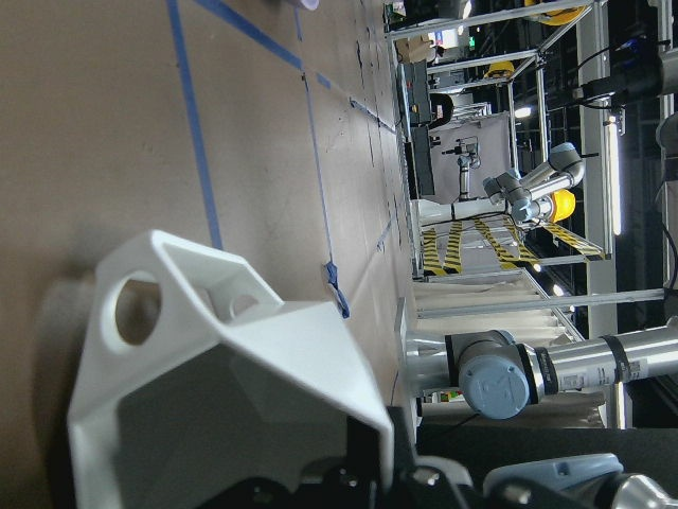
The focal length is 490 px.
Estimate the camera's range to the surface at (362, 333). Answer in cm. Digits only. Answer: 60.2
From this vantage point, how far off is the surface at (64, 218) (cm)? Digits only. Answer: 13.3
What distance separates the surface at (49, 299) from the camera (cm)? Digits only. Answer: 12.5
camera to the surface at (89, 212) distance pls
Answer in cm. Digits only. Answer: 14.3
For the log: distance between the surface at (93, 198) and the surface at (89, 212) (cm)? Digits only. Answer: 0.5
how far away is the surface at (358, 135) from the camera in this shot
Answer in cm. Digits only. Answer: 76.9
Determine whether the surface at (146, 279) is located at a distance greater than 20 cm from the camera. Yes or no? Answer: No
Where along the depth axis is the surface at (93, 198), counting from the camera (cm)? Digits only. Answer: 14.6
